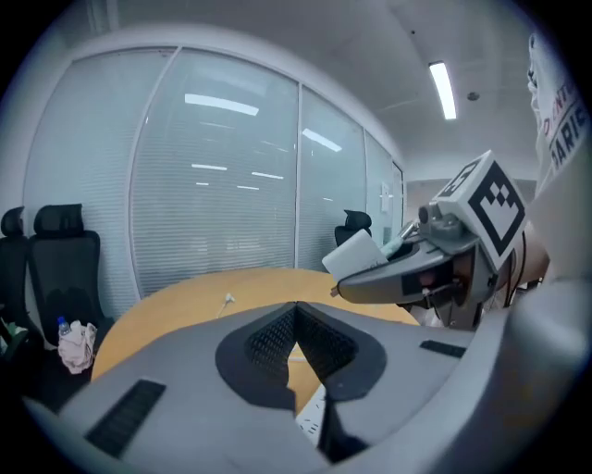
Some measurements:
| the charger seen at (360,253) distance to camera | 13 cm |
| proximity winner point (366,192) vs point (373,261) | Point (373,261) |
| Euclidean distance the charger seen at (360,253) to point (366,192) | 181 cm |
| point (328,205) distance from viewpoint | 124 cm |
